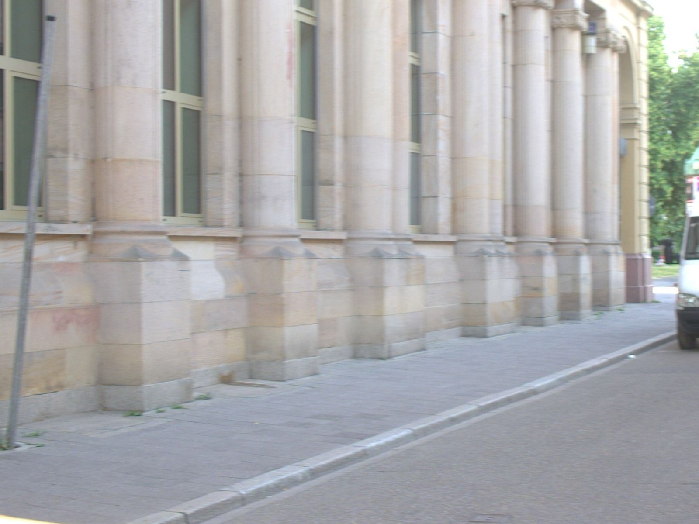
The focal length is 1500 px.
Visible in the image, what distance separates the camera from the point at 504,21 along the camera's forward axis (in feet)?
76.6

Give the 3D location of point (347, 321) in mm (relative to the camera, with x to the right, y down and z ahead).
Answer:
(-17, 701, 17879)

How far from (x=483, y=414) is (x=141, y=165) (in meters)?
4.00

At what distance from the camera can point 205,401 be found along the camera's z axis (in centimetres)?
1370

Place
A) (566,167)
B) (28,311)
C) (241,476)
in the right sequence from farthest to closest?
1. (566,167)
2. (28,311)
3. (241,476)

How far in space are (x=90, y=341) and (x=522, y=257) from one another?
12.2m

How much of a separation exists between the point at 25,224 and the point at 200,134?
3563 millimetres

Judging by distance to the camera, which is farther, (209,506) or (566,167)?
(566,167)

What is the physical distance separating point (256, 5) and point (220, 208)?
2180mm

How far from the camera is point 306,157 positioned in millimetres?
17783

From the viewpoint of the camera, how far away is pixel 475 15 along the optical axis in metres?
22.7

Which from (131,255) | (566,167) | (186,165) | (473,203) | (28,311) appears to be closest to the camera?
(28,311)

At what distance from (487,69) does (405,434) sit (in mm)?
11318

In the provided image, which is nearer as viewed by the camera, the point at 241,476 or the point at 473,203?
the point at 241,476

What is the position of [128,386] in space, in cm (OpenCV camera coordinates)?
(-189, 105, 1283)

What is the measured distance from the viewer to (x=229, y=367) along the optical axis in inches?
590

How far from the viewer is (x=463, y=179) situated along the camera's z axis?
22.8 m

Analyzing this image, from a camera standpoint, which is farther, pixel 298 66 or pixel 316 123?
pixel 316 123

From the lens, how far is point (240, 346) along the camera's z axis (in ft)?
49.9

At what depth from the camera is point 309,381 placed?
1573cm

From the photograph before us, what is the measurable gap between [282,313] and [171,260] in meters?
2.71

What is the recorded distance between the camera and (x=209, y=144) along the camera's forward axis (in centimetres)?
1569

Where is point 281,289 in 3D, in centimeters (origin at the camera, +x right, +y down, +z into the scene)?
(-71, 28, 1556)
